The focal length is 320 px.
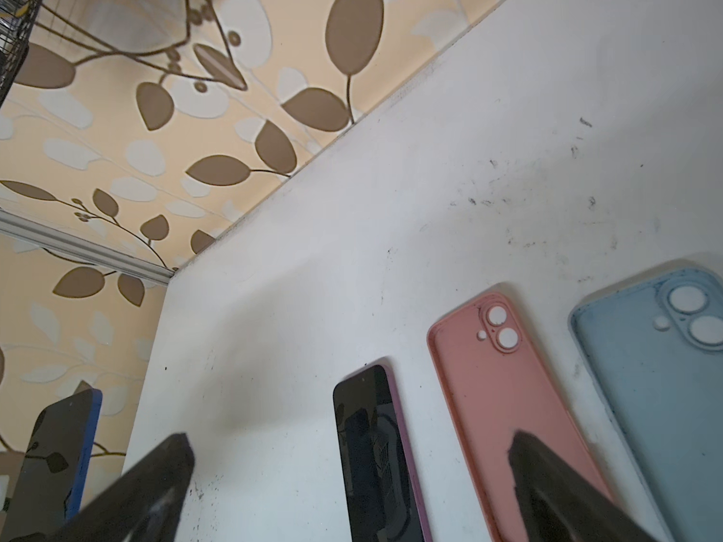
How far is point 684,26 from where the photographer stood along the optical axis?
0.791ft

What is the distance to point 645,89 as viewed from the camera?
243 mm

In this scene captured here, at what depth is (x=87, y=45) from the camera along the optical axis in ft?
1.32

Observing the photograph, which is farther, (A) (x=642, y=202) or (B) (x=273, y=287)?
(B) (x=273, y=287)

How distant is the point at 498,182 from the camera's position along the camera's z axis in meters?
0.30

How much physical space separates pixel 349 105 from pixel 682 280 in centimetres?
43.7

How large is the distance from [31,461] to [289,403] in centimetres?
22.1

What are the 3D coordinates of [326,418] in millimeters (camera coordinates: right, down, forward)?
(-37, 143, 332)

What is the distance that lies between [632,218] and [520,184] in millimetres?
82

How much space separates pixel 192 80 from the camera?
44.9cm

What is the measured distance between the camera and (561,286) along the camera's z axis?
0.23 meters

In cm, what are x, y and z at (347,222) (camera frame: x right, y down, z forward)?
(-1.9, -5.9, 42.0)

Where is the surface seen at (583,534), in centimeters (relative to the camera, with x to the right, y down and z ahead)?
(4.7, 5.2, 7.1)

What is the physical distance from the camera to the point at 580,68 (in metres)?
0.28

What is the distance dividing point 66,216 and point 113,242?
100 mm

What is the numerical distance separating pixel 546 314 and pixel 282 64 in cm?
43.3

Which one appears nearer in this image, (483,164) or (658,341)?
(658,341)

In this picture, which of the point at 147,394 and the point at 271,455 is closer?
the point at 271,455

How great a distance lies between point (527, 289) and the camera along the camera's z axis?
0.818ft

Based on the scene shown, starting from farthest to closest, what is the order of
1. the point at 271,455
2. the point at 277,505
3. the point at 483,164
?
the point at 271,455
the point at 277,505
the point at 483,164

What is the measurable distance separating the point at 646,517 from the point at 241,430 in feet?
1.31

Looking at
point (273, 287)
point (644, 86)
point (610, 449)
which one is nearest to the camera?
point (610, 449)

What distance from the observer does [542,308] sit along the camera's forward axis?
23.8 centimetres
